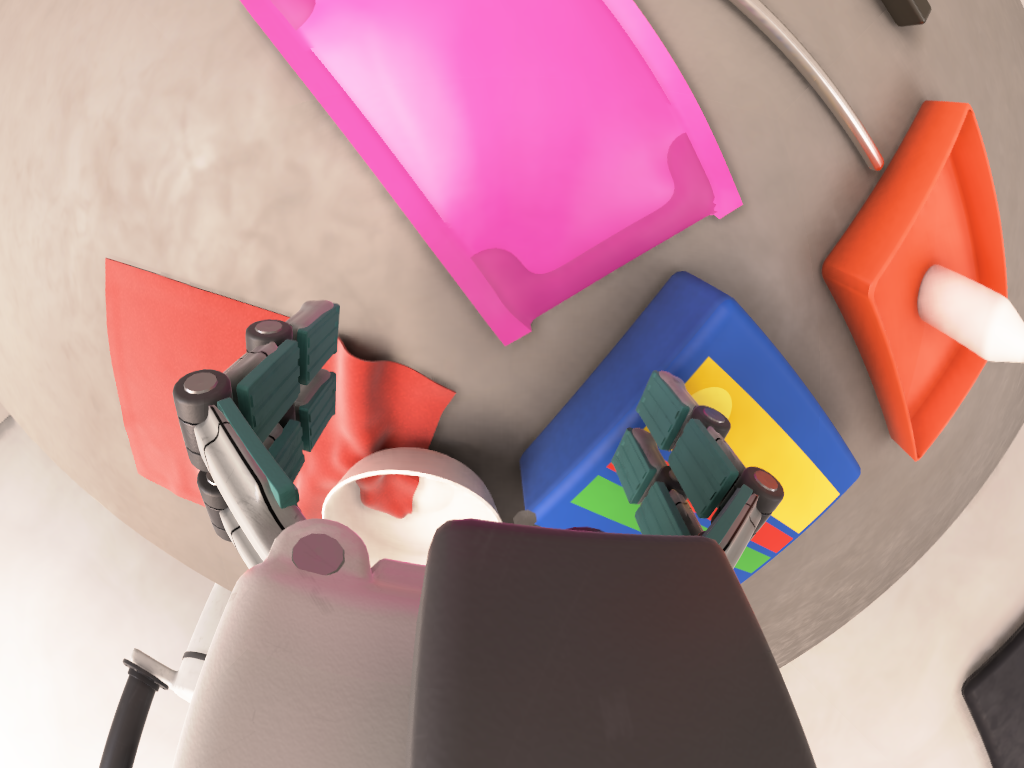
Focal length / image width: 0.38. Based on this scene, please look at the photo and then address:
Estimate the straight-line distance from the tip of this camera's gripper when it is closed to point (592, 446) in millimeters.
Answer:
69

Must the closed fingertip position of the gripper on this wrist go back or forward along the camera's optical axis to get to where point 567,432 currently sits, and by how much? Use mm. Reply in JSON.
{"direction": "forward", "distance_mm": 67}

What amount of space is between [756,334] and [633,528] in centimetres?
13.1

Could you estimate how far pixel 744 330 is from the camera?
0.515 ft

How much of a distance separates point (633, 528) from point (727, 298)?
5.58 inches

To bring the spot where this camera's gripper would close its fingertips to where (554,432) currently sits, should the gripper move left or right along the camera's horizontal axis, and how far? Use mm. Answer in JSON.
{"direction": "right", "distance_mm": 33}

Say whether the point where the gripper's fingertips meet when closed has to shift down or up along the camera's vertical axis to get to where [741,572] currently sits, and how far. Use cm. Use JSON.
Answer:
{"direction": "down", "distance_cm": 15.7}

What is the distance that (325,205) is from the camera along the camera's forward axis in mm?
174

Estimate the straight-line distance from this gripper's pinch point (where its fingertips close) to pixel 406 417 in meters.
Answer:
0.11

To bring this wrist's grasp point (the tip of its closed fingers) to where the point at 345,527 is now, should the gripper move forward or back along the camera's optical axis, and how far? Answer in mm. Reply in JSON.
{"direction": "back", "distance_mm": 97}

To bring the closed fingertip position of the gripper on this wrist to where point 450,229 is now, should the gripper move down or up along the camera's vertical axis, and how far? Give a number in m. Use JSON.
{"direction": "up", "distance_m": 0.079}

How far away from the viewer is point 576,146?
6.27 inches

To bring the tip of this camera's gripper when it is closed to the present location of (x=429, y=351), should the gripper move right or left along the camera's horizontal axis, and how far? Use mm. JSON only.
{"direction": "left", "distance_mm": 38}

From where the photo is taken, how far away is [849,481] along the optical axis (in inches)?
8.88

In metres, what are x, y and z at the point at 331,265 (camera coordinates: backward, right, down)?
(-0.190, -0.097, -0.064)

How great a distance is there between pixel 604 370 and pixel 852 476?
23.4 centimetres

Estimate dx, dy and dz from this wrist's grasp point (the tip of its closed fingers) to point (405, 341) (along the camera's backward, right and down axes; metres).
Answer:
(-0.065, -0.052, -0.027)

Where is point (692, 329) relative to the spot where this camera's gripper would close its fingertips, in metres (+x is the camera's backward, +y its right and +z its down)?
(-0.014, 0.090, -0.027)

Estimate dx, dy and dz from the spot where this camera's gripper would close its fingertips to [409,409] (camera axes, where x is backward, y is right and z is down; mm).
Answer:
(-86, -55, 13)

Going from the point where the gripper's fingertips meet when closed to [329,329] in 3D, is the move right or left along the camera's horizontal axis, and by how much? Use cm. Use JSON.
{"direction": "left", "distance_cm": 5.4}
